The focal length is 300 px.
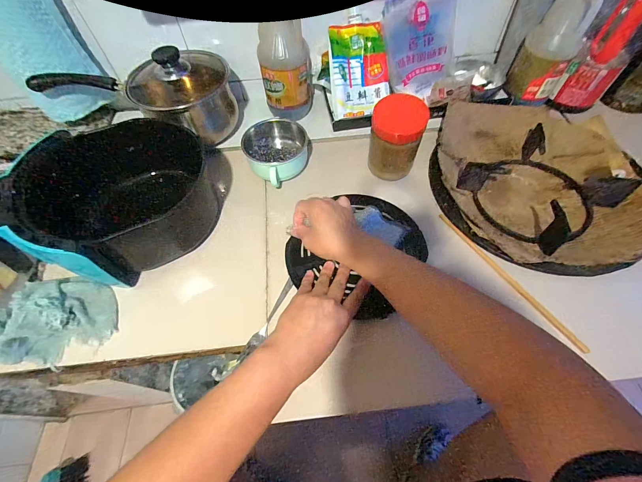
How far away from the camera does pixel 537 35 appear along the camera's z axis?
0.510 meters

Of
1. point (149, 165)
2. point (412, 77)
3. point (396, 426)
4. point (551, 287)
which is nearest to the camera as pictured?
point (149, 165)

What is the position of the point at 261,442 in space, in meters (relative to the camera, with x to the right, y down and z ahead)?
(-0.167, 0.570, 0.837)

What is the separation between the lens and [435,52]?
0.510 meters

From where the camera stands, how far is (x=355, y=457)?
2.682 ft

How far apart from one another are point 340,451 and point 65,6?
1.132 metres

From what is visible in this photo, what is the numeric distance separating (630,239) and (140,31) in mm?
880

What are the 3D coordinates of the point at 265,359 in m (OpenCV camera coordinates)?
(-0.054, 0.114, 0.285)

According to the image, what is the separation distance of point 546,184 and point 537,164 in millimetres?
40

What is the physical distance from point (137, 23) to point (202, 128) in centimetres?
24.6

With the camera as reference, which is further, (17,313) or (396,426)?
(396,426)

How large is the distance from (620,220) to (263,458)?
3.142ft

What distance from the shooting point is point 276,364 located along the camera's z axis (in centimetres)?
28.6

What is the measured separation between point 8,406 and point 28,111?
2.432ft

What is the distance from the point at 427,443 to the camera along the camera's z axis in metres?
0.790

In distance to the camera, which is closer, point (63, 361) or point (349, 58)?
point (63, 361)

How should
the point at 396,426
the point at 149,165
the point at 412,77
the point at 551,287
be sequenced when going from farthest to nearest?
the point at 396,426, the point at 551,287, the point at 412,77, the point at 149,165

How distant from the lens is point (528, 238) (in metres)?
0.467

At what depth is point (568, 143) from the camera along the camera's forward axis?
1.715 feet

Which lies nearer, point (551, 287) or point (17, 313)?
point (17, 313)

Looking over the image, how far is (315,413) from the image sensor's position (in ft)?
1.143

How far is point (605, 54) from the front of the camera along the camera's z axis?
49.8 centimetres

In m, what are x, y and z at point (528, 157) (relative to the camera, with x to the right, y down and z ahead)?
(0.383, -0.154, 0.546)
